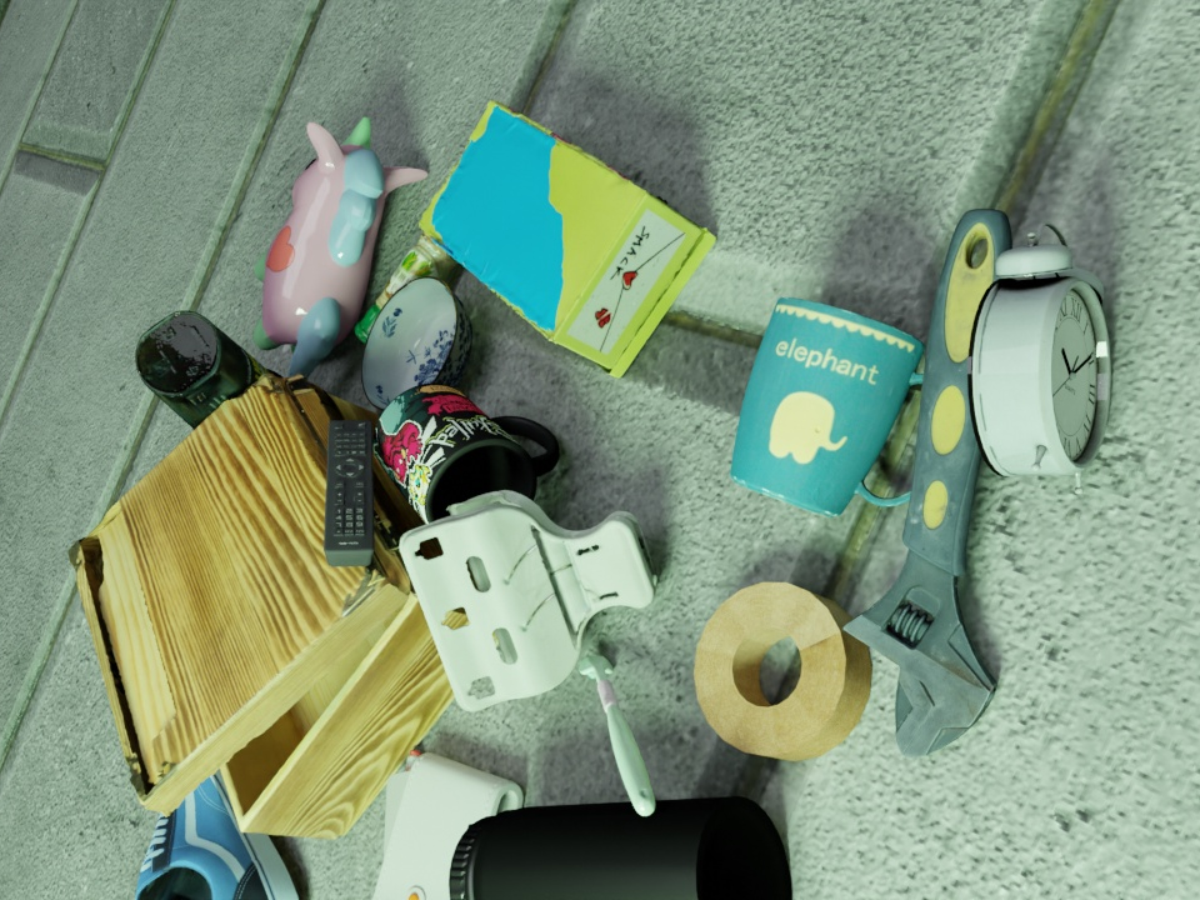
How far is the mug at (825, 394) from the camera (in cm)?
62.0
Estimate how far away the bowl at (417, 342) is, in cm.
92.5
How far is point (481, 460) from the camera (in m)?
0.762
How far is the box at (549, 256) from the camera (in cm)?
83.7
